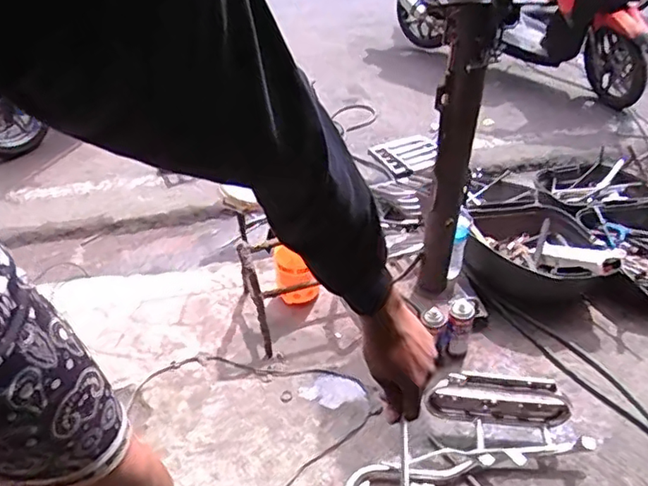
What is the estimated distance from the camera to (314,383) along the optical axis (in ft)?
4.915

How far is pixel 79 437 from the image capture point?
61.8 centimetres

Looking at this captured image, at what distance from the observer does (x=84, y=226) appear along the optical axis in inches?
89.10

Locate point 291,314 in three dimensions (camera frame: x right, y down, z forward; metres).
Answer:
(-0.101, 0.222, 1.754)

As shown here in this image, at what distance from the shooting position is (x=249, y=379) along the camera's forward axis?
1.507 metres

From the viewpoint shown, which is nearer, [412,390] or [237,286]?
[412,390]

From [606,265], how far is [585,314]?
19.6 cm

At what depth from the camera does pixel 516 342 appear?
1.577 metres

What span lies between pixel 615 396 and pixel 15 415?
54.19 inches

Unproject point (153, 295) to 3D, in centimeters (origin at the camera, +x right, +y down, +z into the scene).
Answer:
(-54.3, 16.6, 180.0)

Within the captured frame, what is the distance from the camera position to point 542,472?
126.0 cm

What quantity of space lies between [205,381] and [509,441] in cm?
78.9

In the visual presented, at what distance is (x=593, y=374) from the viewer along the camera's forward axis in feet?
4.864

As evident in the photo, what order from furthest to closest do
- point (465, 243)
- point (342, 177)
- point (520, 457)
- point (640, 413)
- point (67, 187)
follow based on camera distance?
point (67, 187) > point (465, 243) > point (640, 413) > point (520, 457) > point (342, 177)

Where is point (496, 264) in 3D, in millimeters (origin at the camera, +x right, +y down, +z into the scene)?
(509, 64, 1647)

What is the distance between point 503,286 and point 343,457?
0.711 m

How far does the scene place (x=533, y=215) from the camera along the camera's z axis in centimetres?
190.3

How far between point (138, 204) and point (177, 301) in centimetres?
81.2

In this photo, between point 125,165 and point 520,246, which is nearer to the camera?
point 520,246

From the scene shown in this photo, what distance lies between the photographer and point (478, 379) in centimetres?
124.7

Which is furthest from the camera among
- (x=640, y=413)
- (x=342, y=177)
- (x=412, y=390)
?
(x=640, y=413)

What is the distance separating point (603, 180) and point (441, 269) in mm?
909

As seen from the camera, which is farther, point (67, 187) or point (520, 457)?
point (67, 187)
